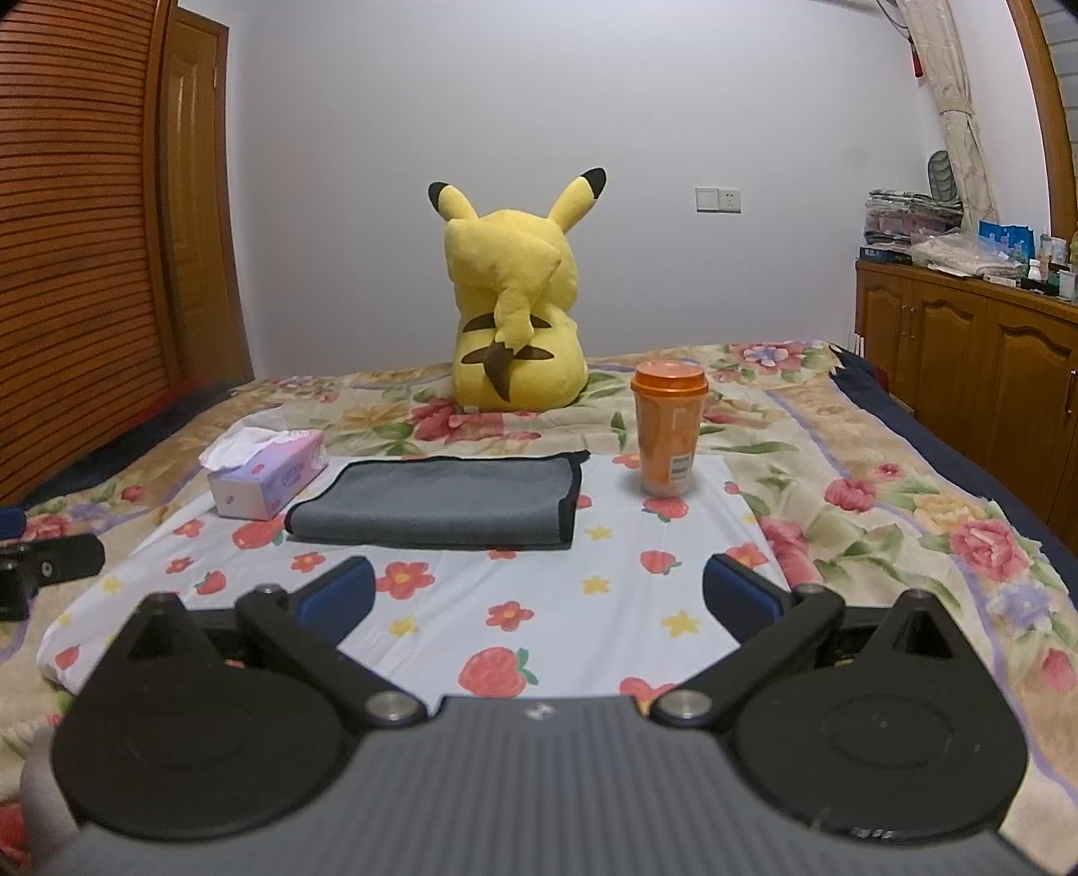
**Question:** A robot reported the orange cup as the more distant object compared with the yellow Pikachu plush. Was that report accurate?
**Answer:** no

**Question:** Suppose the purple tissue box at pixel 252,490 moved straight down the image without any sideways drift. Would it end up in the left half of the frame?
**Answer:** yes

